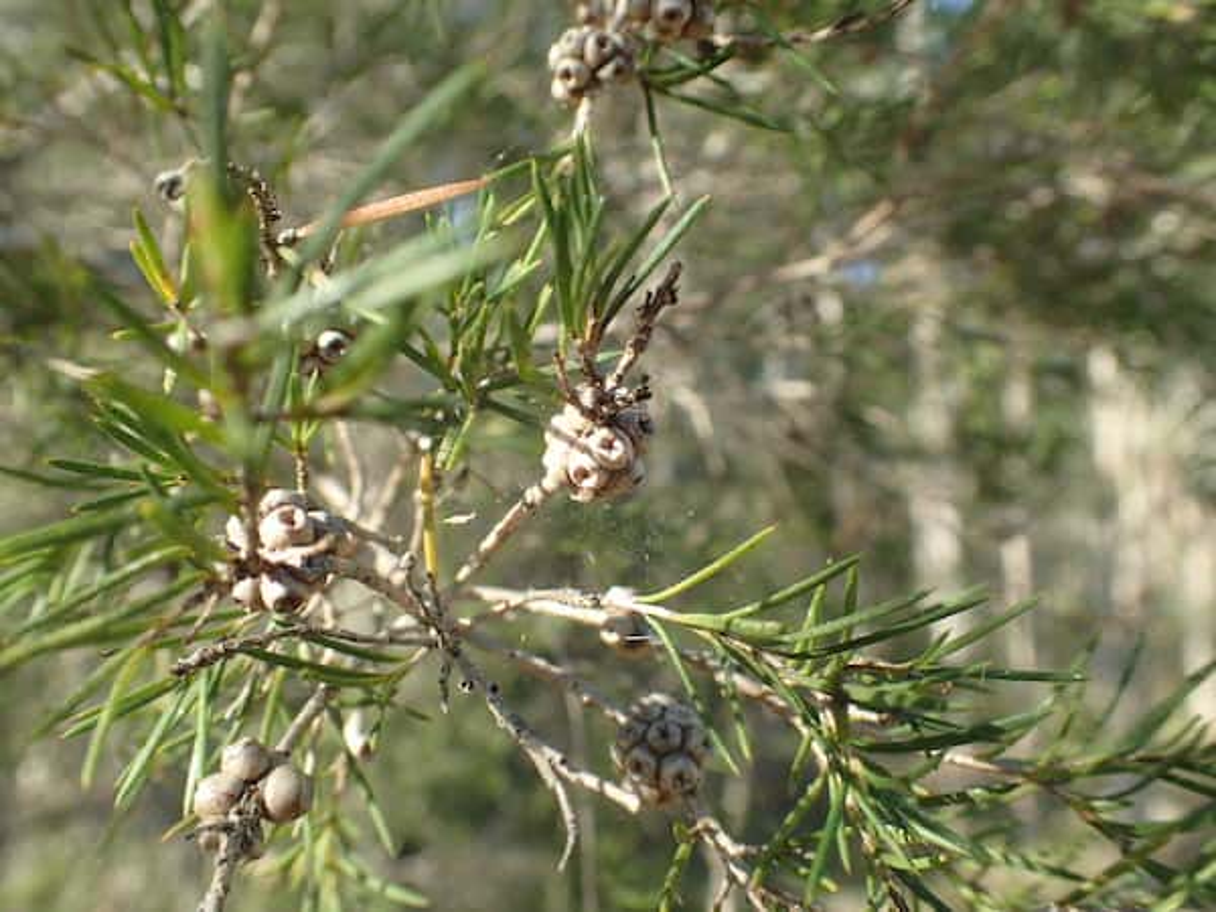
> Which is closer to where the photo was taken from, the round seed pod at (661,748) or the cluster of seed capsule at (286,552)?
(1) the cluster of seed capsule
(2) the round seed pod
1
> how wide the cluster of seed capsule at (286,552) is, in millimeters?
12 millimeters
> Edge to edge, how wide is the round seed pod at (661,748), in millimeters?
11 millimeters
